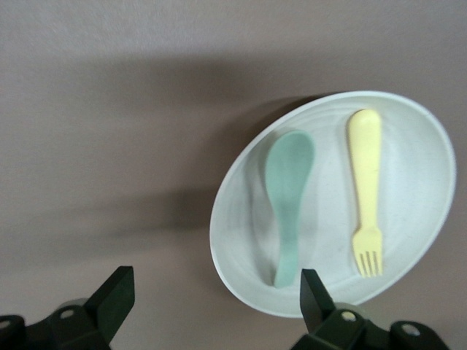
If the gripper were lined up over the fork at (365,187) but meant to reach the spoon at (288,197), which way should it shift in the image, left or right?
left
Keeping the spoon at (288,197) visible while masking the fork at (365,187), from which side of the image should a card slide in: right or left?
right
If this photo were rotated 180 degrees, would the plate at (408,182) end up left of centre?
yes
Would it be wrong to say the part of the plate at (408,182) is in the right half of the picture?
no
